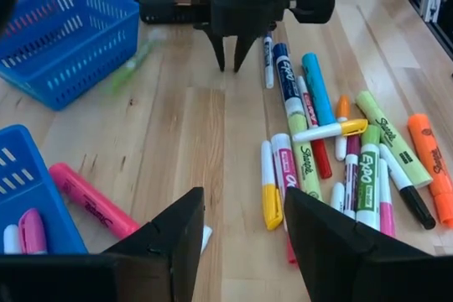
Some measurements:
<question>The pink marker at column 84, row 195 - right of the hand or not?
1) Yes
2) No</question>
<answer>2) No</answer>
<question>What's the forward offset of the green marker at column 419, row 177 from the fingertips along the tool axis?
1) 25.4 centimetres
2) 12.6 centimetres</question>
<answer>2) 12.6 centimetres</answer>
<question>Find the left/right offset of the green marker at column 419, row 177 relative to the tips of the gripper.
1) left: 16.9 centimetres
2) right: 16.9 centimetres</question>
<answer>2) right: 16.9 centimetres</answer>
<question>Looking at this photo, what's the depth of the pink marker at column 84, row 195?
1) 21.4 centimetres
2) 4.1 centimetres
3) 7.1 centimetres
4) 12.3 centimetres</question>
<answer>1) 21.4 centimetres</answer>
